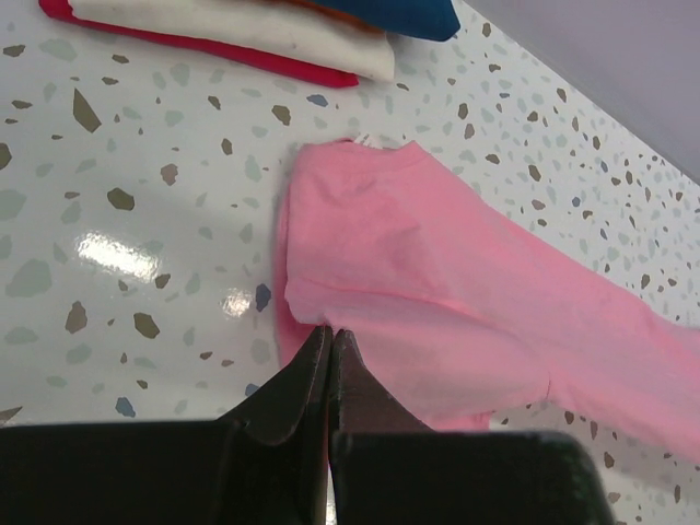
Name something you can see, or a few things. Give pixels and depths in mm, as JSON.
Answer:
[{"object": "red folded t-shirt", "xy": [243, 55], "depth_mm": 346}, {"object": "white folded t-shirt", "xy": [241, 22], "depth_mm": 312}, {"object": "pink cloth", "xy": [436, 284], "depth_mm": 357}]

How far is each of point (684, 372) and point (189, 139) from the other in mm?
561

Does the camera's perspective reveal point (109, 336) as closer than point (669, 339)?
Yes

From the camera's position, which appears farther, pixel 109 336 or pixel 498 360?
pixel 498 360

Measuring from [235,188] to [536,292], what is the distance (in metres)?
0.295

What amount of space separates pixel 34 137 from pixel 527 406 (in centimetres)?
47.7

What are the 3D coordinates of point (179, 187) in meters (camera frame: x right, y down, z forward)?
(-0.134, -0.059, 0.321)

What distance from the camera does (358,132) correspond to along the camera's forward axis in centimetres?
39.5

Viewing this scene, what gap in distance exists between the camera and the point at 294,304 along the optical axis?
0.310 meters

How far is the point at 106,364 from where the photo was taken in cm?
28.4

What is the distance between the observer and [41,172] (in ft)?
0.935

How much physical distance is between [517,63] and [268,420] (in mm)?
548

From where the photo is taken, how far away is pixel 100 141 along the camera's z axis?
30.3 centimetres

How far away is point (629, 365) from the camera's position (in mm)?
438

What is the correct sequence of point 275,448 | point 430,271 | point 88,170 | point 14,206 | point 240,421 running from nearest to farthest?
1. point 275,448
2. point 240,421
3. point 14,206
4. point 88,170
5. point 430,271

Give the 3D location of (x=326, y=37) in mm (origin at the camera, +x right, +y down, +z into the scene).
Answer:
(-25, -185, 343)

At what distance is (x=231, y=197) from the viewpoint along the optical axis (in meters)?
0.337

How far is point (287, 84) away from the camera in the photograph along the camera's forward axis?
372 mm
